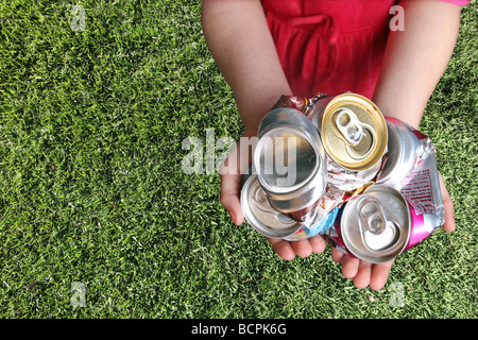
Q1. How far back from the lens is the crushed aluminum can at pixel (299,159)? [cm]
A1. 34.9 centimetres

Q2. Give me the difference in range between the can lid at pixel (376,224) and the crushed gold can at pixel (351,138), the first being farther. [cm]
A2. 5.6 centimetres

Q3. More than 70 centimetres between the camera and the spot at (413,224)? Write 1 for yes and 0 for no.
A3. 0

Q4. How far would I have to move to get from the spot at (413,224) to the can lid at pixel (376,224) in a straight line? [cm]
A4. 3.0 centimetres

Q5. Judging from the image, how far is the crushed gold can at pixel (351,138) from the crushed aluminum can at pixel (299,159)? [cm]
A5. 4.0 centimetres

Q6. If I'm looking through this camera, how far away is the spot at (374,28)? [cm]
A6. 45.7 centimetres

Q7. Checking: how far is the spot at (388,224) from my camera right now? [cm]
A7. 41.1 centimetres

